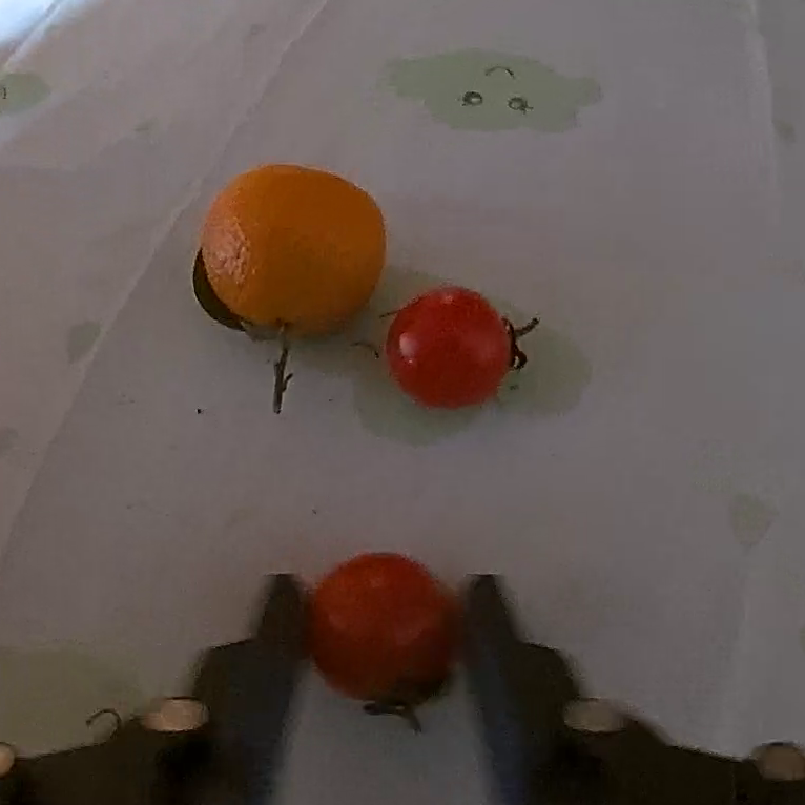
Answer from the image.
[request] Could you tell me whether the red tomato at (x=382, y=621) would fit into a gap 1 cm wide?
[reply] no
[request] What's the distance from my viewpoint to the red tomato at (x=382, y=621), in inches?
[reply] 4.1 in
